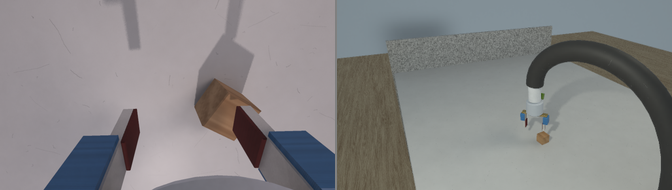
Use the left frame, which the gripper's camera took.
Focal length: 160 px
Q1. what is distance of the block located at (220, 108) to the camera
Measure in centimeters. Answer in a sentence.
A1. The estimated depth of the block located at (220, 108) from the camera is 11.6 centimeters.

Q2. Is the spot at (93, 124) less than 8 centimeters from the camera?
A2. no

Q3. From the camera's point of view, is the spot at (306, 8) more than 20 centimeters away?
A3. no

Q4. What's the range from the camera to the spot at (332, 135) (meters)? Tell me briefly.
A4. The spot at (332, 135) sits 0.176 meters from the camera.

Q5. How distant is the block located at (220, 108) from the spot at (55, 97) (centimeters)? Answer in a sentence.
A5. A string stretched from the spot at (55, 97) to the block located at (220, 108) would measure 14.1 centimeters.

